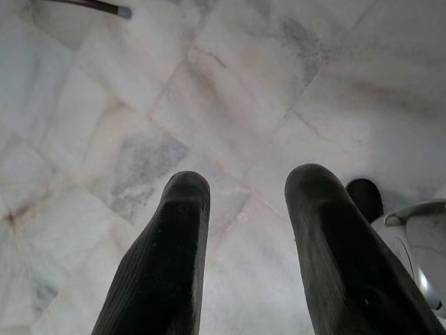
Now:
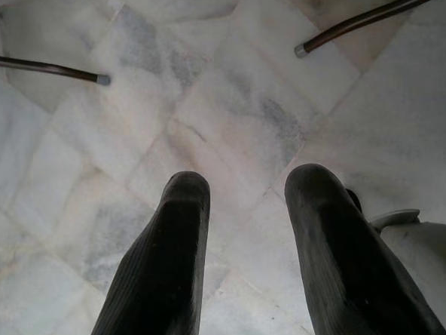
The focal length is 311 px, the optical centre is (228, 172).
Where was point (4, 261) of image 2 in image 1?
[38, 196]
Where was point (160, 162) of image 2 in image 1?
[181, 91]
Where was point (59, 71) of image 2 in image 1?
[80, 1]
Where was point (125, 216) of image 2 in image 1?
[148, 147]
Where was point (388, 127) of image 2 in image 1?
[416, 38]
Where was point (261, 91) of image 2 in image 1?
[282, 11]
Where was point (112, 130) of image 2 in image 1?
[134, 62]
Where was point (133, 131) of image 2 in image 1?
[154, 62]
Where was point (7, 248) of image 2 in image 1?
[40, 184]
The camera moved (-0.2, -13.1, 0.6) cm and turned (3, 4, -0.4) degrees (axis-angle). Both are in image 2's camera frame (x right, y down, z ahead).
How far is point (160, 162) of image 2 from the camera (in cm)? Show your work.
In image 1: (181, 91)
Lens distortion: small
Without the rotation = (181, 91) rotated by (-3, -4, 0.4) degrees = (160, 107)
Disparity in y = 107 - 162 = -55 px
Pixels from centre = 107 - 172 = -65 px
Depth = (focal length · move down - pixels from centre · move ahead) / disparity = (311 · (-13.1) - (-65) · 0.6) / (-55) = (-4074.1 - (-39)) / (-55) = -4035.1 / (-55) = 73.4 cm
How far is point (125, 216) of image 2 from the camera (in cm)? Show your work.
In image 1: (148, 147)
Lens distortion: small
Without the rotation = (148, 147) rotated by (-3, -4, 0.4) degrees = (125, 162)
Disparity in y = 162 - 216 = -54 px
Pixels from centre = 162 - 172 = -10 px
Depth = (focal length · move down - pixels from centre · move ahead) / disparity = (311 · (-13.1) - (-10) · 0.6) / (-54) = (-4074.1 - (-6)) / (-54) = -4068.1 / (-54) = 75.3 cm
